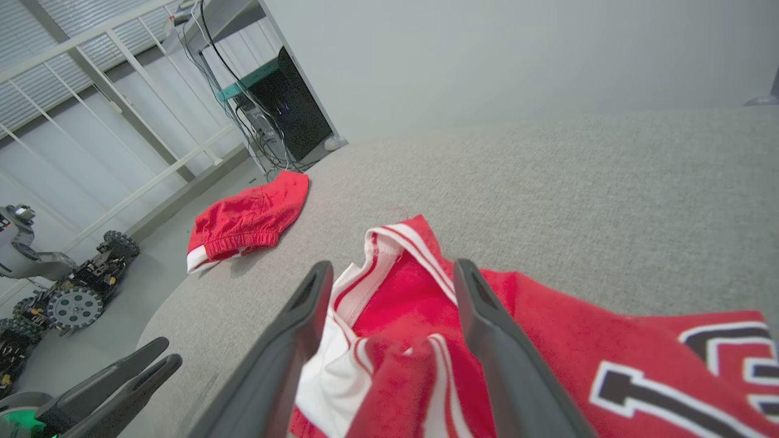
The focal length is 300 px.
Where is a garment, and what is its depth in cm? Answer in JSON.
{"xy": [241, 224], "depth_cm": 33.6}
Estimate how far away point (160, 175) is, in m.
1.873
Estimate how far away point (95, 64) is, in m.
1.545
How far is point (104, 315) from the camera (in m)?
1.373
